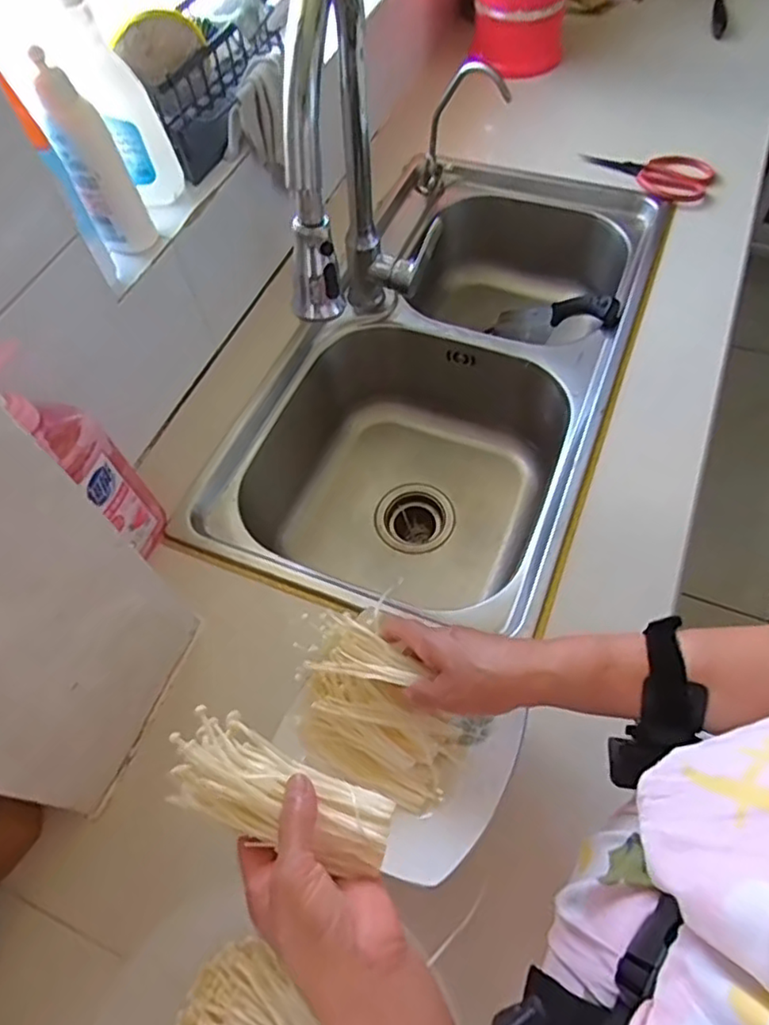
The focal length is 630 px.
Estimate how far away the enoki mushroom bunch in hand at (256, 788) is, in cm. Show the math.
Endpoints: (169, 740), (386, 846)
Actual span: about 15.3 cm
Apparent span = sqrt((386 - 169)^2 + (846 - 740)^2) = 242 px
Depth = focal length * actual span / apparent span = 630 * 15.3 / 242 = 39.8 cm
